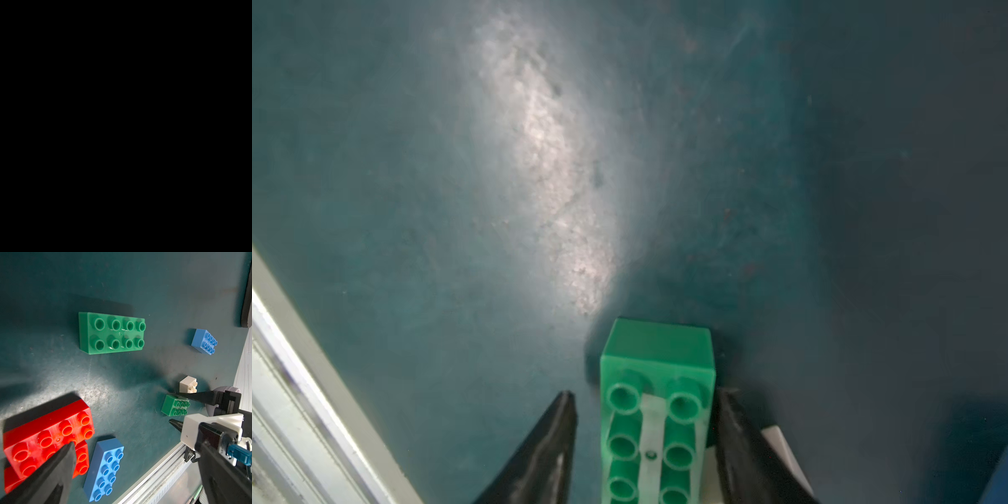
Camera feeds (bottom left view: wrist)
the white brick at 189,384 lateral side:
right
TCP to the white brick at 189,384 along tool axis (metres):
0.170
